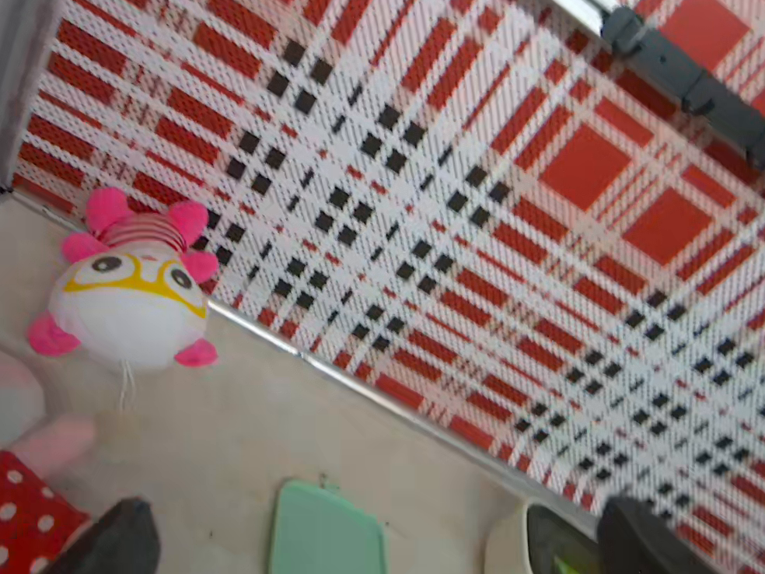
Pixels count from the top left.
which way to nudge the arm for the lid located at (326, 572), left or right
Confirmed: left.
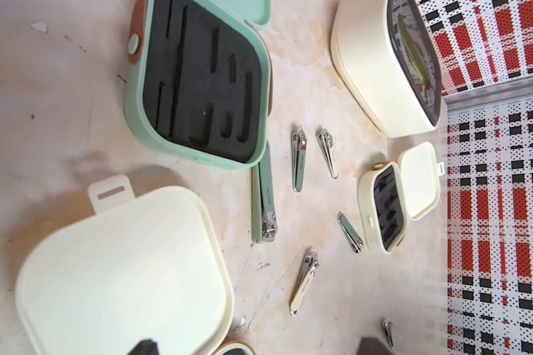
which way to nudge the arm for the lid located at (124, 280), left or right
Confirmed: left.
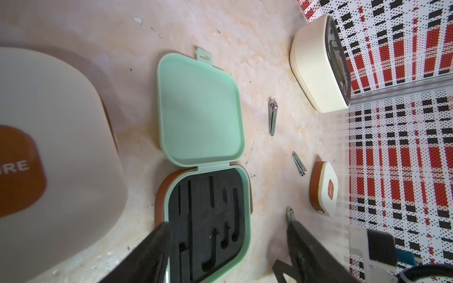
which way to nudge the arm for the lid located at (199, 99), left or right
Confirmed: left.
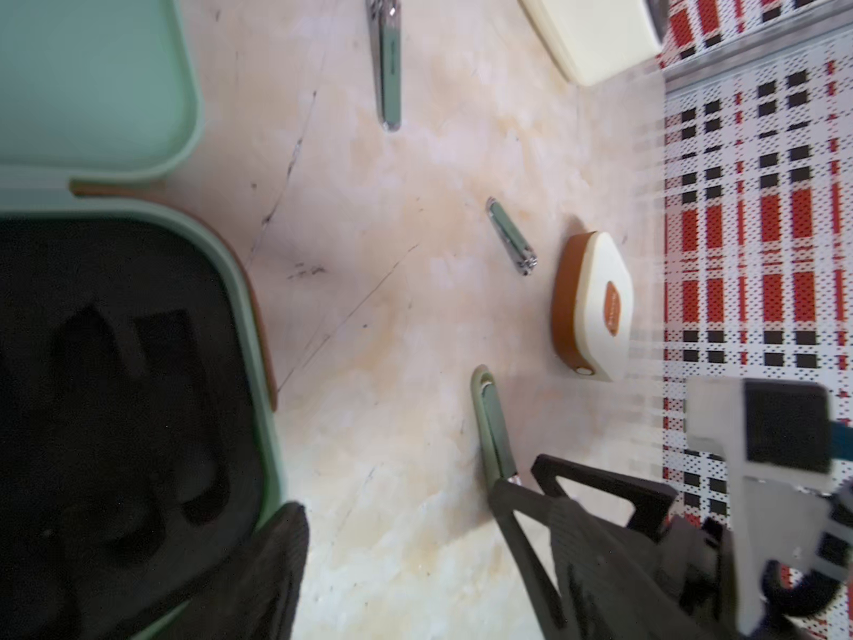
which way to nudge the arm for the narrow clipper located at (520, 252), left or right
Confirmed: right.
